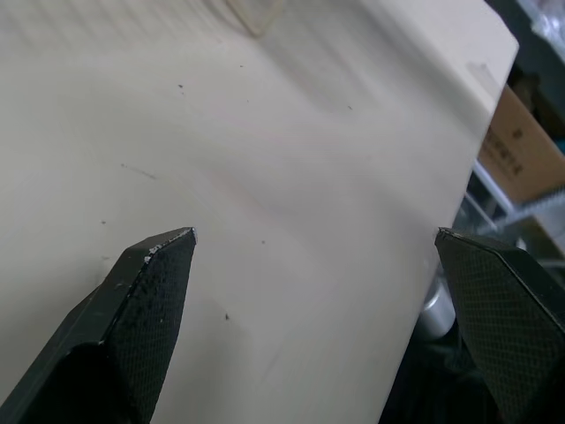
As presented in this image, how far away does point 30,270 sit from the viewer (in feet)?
0.291

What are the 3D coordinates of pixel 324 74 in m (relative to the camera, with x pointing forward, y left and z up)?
(0.215, -0.024, 0.085)

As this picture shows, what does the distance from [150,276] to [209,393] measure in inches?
1.83

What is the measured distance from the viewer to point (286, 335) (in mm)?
122

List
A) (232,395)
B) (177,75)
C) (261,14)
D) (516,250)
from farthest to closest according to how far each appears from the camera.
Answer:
(261,14) → (177,75) → (232,395) → (516,250)

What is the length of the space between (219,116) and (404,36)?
249 millimetres

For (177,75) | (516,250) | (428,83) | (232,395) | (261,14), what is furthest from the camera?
(428,83)

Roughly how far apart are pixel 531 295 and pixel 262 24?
0.196 metres

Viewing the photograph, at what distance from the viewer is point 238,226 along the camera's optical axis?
0.131 metres

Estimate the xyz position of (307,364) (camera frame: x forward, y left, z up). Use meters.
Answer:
(0.122, -0.008, -0.053)

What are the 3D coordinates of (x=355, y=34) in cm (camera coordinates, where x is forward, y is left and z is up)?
(26.5, -5.4, 13.6)

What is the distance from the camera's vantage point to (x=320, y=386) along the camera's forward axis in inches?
4.75

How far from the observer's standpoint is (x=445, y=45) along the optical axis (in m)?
0.375

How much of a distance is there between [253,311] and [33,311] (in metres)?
0.062

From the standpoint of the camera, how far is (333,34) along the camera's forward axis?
244mm

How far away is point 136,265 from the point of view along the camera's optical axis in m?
0.070

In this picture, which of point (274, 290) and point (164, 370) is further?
point (274, 290)

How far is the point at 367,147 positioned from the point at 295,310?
4.56 inches

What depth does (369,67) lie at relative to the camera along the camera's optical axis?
0.832 feet

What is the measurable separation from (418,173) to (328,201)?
0.298 feet

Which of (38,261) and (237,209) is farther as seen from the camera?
(237,209)

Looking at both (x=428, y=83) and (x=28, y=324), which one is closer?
(x=28, y=324)

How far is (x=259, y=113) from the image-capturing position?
0.548 ft
